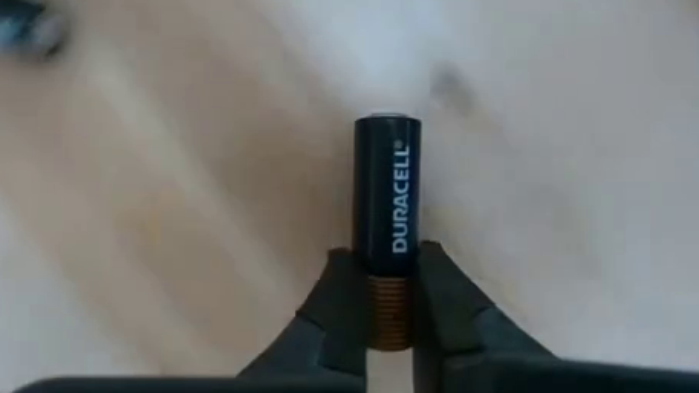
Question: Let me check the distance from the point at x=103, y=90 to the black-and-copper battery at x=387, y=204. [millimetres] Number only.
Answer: 72

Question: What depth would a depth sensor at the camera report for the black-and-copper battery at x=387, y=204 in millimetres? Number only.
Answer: 97

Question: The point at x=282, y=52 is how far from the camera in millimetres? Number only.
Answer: 113

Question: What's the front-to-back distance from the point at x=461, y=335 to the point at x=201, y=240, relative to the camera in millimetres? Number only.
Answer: 47

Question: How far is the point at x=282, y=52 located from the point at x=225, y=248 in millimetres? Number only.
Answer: 48

